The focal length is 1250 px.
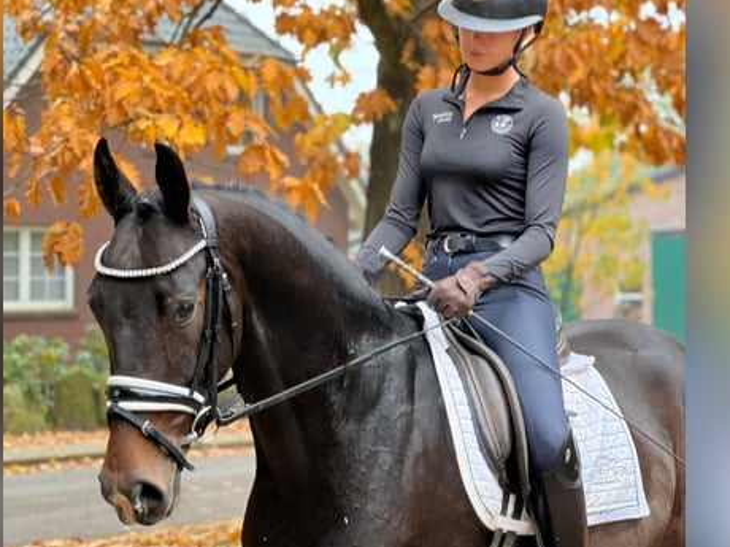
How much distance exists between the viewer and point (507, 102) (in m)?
3.95

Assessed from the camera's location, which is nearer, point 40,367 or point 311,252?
point 311,252

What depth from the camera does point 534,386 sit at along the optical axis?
3.86 m

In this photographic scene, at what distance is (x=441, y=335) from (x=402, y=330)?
144 millimetres

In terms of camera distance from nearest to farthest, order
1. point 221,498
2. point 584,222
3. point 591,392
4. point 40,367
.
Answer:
point 591,392, point 221,498, point 40,367, point 584,222

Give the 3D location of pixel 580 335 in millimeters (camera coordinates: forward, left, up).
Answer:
(5247, -900, -259)

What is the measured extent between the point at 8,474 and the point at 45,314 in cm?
676

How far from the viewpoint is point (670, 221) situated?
1685 inches

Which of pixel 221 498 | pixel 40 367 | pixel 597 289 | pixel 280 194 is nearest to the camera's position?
pixel 280 194

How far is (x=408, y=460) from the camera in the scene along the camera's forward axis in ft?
12.1

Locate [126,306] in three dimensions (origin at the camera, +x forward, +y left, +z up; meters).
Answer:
(3.13, 0.60, -0.08)

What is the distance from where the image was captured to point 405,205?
163 inches

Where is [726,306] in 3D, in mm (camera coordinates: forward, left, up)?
(1152, -331, -31)

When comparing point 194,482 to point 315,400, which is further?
point 194,482

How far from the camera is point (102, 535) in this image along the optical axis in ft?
42.3

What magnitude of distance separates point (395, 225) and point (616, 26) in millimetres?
4584

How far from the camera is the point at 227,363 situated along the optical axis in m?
3.39

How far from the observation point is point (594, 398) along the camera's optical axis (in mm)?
4381

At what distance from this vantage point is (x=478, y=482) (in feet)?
12.2

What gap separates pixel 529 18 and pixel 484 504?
1493 mm

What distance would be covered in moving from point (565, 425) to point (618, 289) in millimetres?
32064

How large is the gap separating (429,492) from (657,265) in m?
30.9

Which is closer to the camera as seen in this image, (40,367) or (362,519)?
(362,519)
